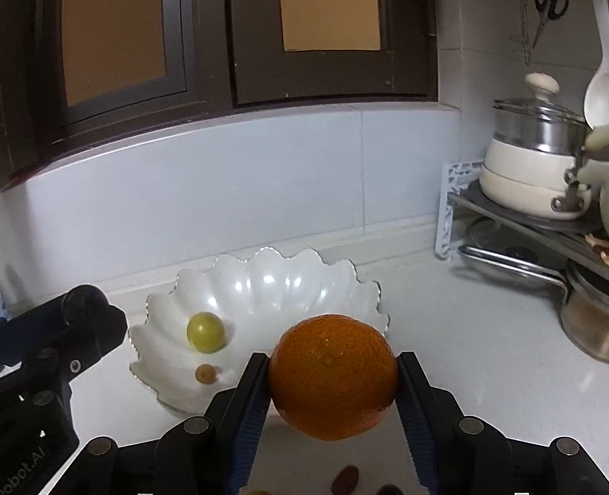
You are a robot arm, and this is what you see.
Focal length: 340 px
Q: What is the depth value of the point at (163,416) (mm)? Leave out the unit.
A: 309
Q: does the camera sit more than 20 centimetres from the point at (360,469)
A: yep
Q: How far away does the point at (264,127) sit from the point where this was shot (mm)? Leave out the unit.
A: 438
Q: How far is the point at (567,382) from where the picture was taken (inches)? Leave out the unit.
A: 10.9
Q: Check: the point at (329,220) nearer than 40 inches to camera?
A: yep
